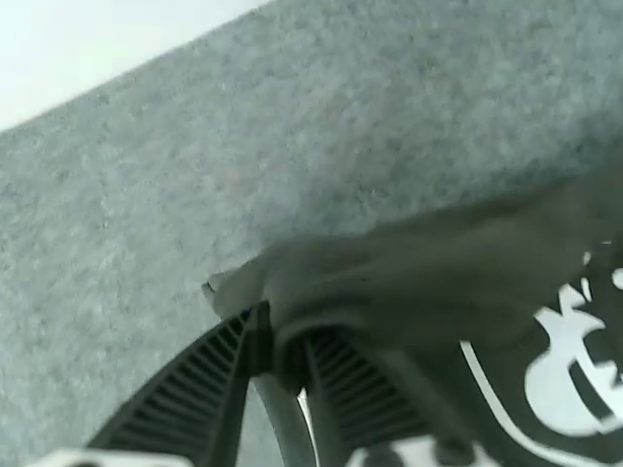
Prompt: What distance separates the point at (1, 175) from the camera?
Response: ~30.2 cm

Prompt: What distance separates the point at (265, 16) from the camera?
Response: ~29.4 cm

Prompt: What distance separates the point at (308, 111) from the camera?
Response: ~27.4 cm

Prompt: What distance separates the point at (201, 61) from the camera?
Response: ~29.5 cm

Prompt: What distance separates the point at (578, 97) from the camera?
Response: ~24.8 cm

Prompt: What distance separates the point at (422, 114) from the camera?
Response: ~26.2 cm

